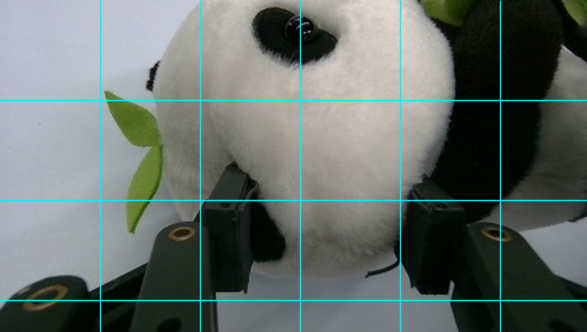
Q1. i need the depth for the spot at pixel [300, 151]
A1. Approximately 3.1 in

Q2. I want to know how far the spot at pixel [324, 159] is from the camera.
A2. Approximately 3.1 in

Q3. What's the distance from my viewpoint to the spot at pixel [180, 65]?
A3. Approximately 3.6 in

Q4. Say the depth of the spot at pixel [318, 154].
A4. Approximately 3.1 in

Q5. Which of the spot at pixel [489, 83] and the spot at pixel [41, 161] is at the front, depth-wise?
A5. The spot at pixel [489, 83]

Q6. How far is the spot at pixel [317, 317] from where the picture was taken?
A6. Approximately 6.1 in

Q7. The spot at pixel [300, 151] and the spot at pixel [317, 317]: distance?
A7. Approximately 4.4 in

